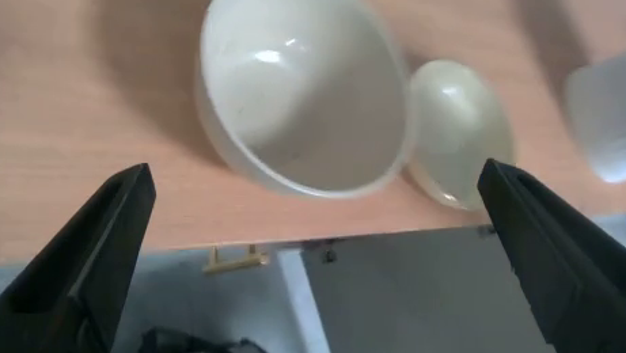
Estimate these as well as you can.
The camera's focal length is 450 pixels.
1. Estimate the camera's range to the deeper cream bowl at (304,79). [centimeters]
About 31.9 cm from the camera.
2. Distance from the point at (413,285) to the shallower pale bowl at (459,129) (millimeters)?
approx 421 mm
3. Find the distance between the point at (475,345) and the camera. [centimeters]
That's 70.0 cm.
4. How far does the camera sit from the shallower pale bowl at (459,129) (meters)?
Maybe 0.441 m.
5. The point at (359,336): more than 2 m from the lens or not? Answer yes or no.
No.
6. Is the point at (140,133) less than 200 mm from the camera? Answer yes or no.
No.
